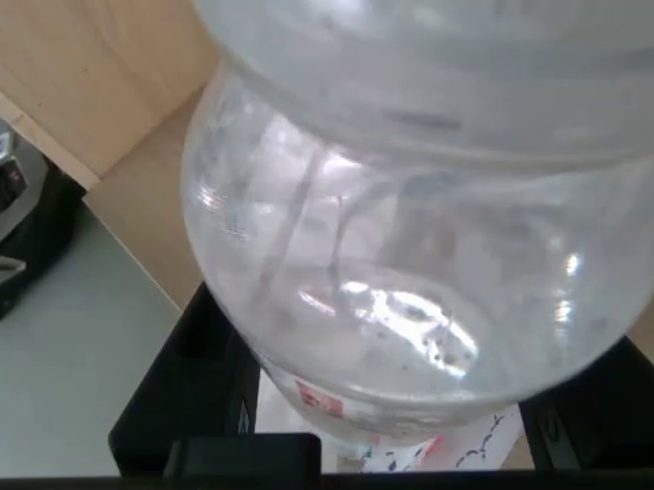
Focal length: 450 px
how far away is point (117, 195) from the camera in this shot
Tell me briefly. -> The depth is 21.8 inches.
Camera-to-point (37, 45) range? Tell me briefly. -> I'd say 18.6 inches.
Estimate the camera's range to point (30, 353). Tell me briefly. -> I'd say 53.6 inches.
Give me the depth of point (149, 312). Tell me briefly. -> I'd estimate 53.6 inches.
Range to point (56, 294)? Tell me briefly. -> Its depth is about 58.3 inches.
